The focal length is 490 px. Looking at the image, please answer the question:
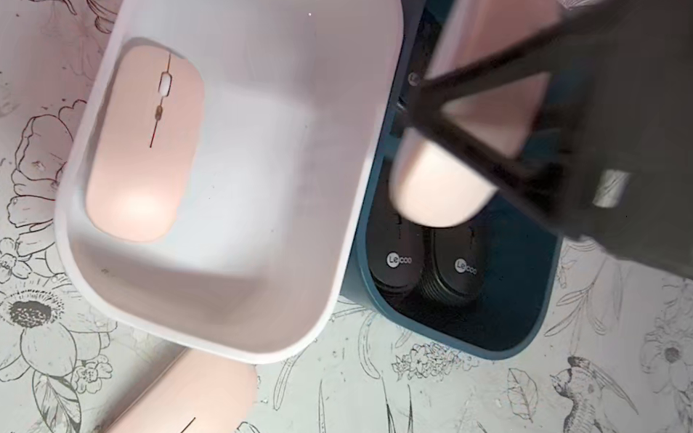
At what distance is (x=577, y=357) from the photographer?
0.510 m

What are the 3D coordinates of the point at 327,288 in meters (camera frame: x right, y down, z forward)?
(-0.013, 0.038, 0.288)

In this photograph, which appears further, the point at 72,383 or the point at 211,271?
the point at 211,271

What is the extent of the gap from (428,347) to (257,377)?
0.500 ft

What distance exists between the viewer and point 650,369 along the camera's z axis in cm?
57.0

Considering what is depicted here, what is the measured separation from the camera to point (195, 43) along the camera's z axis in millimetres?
311

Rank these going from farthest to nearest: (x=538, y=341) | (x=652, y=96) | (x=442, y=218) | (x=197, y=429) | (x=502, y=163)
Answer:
(x=538, y=341) → (x=197, y=429) → (x=442, y=218) → (x=502, y=163) → (x=652, y=96)

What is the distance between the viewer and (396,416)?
39.0cm

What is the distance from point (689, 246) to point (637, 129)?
31 millimetres

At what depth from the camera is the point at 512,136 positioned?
0.205 meters

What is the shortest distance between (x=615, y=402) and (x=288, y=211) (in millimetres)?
376

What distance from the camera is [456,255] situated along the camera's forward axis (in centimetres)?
39.1

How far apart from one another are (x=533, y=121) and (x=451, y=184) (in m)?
0.038

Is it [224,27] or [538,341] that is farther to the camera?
[538,341]

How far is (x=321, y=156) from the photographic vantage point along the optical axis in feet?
1.111

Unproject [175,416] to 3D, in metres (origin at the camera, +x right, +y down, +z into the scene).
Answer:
(-0.098, 0.109, 0.266)

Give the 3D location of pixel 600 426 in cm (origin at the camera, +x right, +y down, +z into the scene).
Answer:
(21.5, 17.8, 52.2)

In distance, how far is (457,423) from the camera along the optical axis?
1.391 ft

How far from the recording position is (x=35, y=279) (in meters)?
0.245

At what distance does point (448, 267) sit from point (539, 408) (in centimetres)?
17.4

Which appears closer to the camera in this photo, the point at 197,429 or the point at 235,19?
the point at 197,429

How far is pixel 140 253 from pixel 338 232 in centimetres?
12.1

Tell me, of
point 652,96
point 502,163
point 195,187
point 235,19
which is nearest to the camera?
point 652,96
